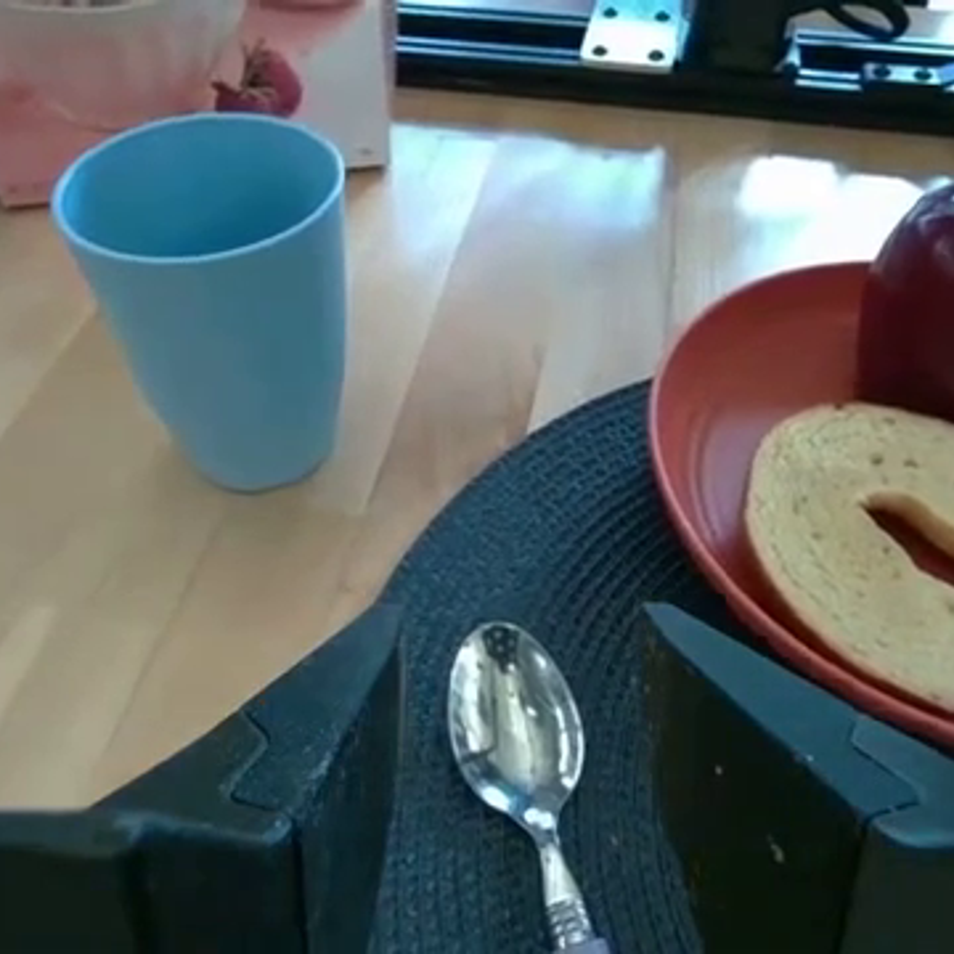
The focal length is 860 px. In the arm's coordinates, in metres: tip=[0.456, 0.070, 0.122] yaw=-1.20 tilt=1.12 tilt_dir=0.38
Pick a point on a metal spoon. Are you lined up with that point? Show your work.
Metal spoon: at (523, 756)
Going straight down, the gripper lands at: (490, 937)
Offset right in the picture ≈ 0.009 m
Offset up in the picture ≈ 0.037 m
Picture right, in the arm's axes = (cos(yaw), sin(yaw)) = (cos(-1.20), sin(-1.20)) = (0.362, -0.932)
Picture up, in the arm's axes = (-sin(yaw), cos(yaw)) = (0.932, 0.362)
Move = offset right × picture right + offset up × picture up = 0.009 × (0.362, -0.932) + 0.037 × (0.932, 0.362) = (0.038, 0.005) m
Goal = tip + move = (0.456, 0.070) + (0.038, 0.005) = (0.494, 0.075) m
Distance to move = √(0.038² + 0.005²) = 0.038 m
Lined up (within 0.02 m)? 0.038 ≥ 0.02, so no
